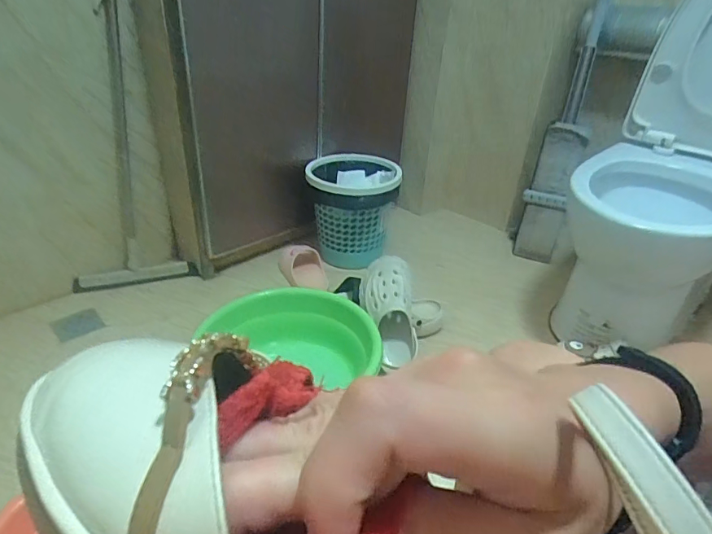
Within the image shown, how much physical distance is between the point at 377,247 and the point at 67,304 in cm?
79.9

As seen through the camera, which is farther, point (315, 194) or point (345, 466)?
point (315, 194)

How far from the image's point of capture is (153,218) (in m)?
1.201

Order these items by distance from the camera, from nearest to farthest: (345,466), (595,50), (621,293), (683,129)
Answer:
(345,466) < (621,293) < (683,129) < (595,50)

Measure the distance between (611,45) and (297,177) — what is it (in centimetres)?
92.0

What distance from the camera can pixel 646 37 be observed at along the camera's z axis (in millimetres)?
1271

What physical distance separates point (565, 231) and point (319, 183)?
0.751 m

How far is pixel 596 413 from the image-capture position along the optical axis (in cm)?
10.8

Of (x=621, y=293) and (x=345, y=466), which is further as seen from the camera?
(x=621, y=293)

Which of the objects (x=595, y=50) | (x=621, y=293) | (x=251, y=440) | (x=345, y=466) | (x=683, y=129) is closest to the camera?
(x=345, y=466)

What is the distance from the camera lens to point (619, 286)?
0.977m

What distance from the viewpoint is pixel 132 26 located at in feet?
3.309

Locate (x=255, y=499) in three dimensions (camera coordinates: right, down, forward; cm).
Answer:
(-2.5, 5.7, 11.3)

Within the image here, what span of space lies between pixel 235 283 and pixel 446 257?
23.93 inches

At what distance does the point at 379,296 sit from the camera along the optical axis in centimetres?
97.6

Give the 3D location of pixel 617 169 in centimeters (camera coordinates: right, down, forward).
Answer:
(60.6, -22.6, 106.3)

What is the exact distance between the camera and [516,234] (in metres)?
1.441

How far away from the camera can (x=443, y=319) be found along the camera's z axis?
3.574 feet

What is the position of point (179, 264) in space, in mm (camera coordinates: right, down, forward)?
(-478, -6, 1240)

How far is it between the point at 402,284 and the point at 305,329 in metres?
0.234

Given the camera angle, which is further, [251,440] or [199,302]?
[199,302]

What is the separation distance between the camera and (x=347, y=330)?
96.8cm

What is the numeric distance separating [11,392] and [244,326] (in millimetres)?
470
